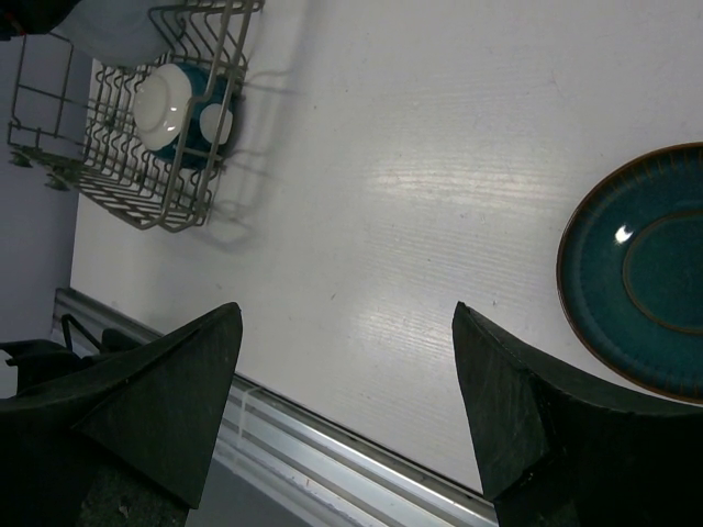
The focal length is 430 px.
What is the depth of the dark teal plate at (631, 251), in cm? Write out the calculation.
True size ≈ 12.6 cm
Opposite edges: (629, 163), (629, 378)
Size in pixels = 378 - 163 = 215 px
Depth = focal length * true size / size in pixels = 430 * 12.6 / 215 = 25.2 cm
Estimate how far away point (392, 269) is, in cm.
35.5
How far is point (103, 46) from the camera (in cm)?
49.5
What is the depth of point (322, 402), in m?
0.40
